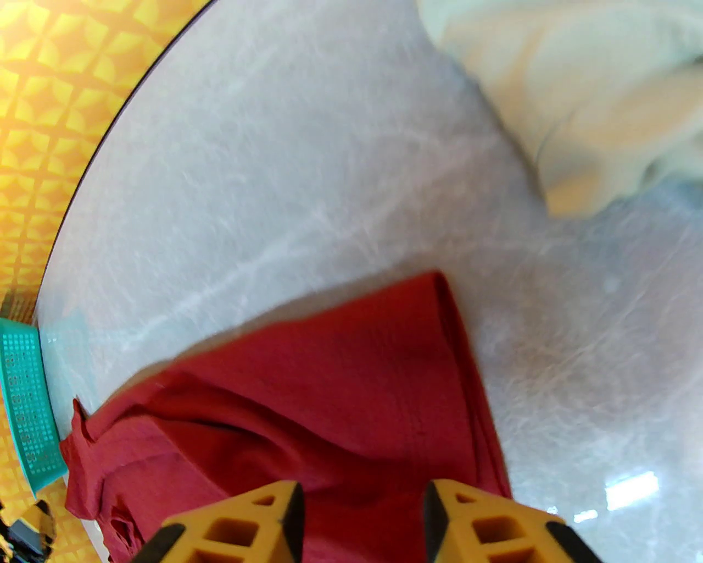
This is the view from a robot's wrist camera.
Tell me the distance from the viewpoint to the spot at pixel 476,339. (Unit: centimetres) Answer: approximately 11.9 centimetres
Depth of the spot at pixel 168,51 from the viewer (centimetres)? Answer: approximately 22.8 centimetres
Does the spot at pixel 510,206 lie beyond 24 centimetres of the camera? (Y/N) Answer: N
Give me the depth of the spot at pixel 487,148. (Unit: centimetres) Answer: approximately 11.4 centimetres
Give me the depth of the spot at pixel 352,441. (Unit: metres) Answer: approximately 0.133 metres
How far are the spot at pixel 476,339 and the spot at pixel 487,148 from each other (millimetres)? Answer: approximately 66 millimetres
